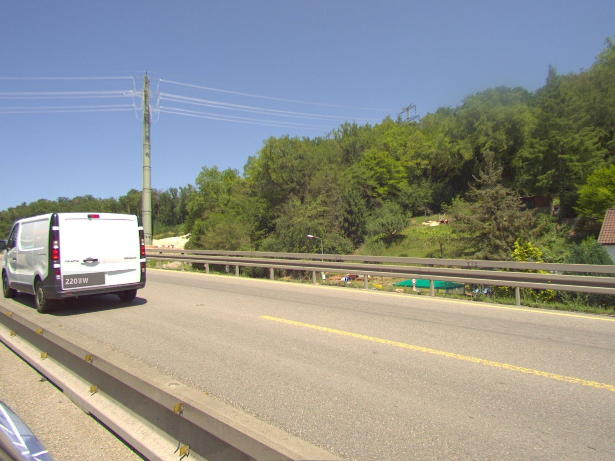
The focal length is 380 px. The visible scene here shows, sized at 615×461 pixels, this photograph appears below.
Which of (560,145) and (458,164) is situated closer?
(560,145)

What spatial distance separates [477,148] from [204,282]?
65.1m

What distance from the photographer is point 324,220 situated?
5961cm

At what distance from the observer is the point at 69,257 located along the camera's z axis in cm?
640

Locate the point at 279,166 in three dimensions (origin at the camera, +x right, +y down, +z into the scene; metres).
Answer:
(-5.36, -11.98, 73.79)

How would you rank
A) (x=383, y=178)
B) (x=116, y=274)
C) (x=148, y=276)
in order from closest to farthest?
(x=116, y=274)
(x=148, y=276)
(x=383, y=178)

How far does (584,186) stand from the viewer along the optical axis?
43.8 meters

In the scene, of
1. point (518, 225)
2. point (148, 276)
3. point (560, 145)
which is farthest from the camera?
point (560, 145)

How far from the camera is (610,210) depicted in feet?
107

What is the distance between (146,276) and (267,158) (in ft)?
230

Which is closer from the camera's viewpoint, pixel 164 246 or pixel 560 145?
pixel 164 246

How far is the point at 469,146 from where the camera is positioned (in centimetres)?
6414

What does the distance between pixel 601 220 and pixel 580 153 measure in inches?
411

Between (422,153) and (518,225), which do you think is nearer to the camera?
(518,225)

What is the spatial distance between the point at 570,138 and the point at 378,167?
32064 mm

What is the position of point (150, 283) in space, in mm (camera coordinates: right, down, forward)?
(-2823, 926, 6965)

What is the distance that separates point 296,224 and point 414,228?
20344 mm

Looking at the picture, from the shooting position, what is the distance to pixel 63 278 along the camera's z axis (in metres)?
6.63

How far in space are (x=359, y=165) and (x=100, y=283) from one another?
224ft

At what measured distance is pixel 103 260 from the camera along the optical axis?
6352mm

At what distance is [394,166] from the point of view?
73180 mm

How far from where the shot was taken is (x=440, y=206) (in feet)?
220

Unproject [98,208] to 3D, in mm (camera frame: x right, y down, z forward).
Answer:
(-3472, -350, 6443)
